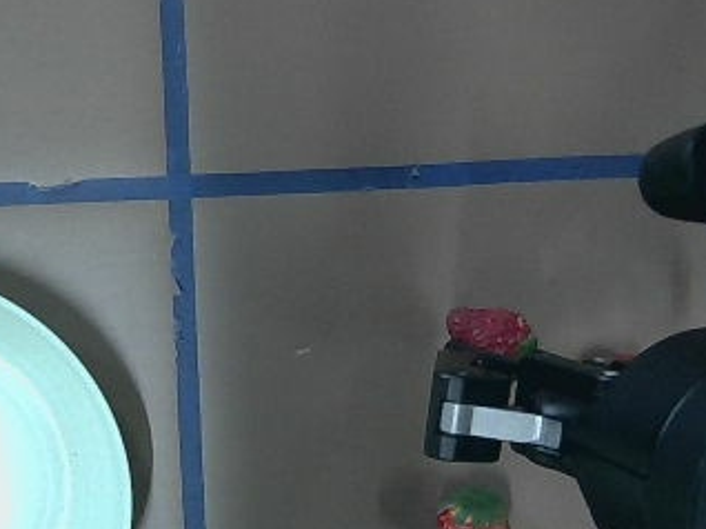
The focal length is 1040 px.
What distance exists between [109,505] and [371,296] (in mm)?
144

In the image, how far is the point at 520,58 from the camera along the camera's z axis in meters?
0.45

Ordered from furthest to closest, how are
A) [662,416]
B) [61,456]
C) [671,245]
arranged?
[671,245] > [61,456] > [662,416]

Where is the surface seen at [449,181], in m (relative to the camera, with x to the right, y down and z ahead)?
(0.040, -0.035, 0.449)

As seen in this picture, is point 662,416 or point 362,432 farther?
point 362,432

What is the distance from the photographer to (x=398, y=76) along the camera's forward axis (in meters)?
0.44

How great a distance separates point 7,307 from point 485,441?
7.84 inches

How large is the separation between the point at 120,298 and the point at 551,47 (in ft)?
0.68

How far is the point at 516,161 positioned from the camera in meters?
0.45

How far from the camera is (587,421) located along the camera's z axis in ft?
1.00

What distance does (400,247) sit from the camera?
450 mm

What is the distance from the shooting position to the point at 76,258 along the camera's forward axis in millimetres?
433

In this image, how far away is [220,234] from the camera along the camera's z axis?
1.442 feet

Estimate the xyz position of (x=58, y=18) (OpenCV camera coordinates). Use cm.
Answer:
(-12.0, -10.0, 41.9)

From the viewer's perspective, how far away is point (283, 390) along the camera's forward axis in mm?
452

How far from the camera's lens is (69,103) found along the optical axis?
16.69 inches

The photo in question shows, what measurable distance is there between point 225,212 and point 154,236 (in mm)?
32

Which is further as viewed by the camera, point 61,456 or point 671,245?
point 671,245

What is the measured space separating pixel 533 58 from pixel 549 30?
13 millimetres

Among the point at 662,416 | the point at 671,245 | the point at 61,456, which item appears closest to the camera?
the point at 662,416

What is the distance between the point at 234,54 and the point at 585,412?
0.21m

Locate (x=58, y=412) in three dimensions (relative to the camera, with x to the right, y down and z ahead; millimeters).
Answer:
(-125, 63, 431)
